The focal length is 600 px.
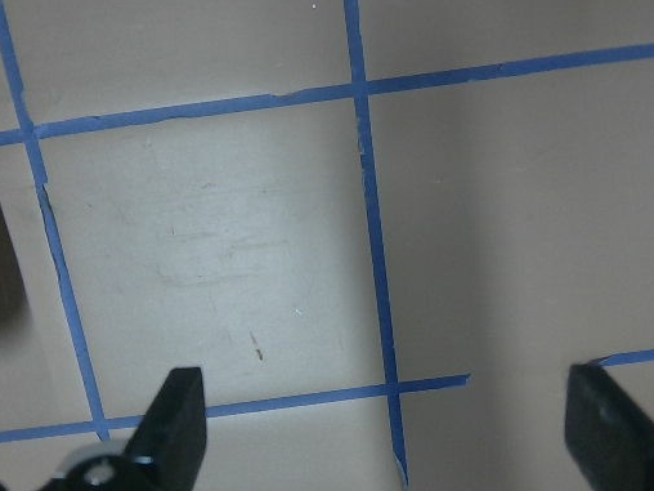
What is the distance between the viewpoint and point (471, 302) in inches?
18.60

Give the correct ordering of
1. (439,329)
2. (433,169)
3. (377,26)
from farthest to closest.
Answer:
(439,329)
(433,169)
(377,26)

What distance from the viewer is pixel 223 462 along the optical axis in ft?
1.676

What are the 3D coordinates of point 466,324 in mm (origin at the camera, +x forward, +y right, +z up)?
(477, 111, -62)

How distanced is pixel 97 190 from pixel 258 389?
0.655ft

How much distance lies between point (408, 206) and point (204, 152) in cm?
15.6

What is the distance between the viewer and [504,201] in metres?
0.450

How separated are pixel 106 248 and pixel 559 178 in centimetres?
34.5

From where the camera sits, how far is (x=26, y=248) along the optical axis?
0.459 metres

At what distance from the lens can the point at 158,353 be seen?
1.587 feet

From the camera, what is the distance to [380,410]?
49.8 cm

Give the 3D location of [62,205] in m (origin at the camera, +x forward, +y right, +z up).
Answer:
(0.451, -0.196, 0.030)

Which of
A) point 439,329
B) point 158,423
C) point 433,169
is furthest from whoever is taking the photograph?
point 439,329

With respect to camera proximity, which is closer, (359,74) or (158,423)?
(158,423)

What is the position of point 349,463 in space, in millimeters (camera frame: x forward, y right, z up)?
(512, 19, -184)

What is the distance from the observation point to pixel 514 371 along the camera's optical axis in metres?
0.489

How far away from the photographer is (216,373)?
0.488 meters

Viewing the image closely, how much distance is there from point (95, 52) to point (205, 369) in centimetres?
25.1

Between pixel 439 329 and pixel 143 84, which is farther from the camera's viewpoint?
pixel 439 329

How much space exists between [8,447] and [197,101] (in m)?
0.328

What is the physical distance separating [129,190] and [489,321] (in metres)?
0.294

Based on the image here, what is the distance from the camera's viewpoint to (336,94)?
429 millimetres

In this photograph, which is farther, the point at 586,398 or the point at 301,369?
the point at 301,369
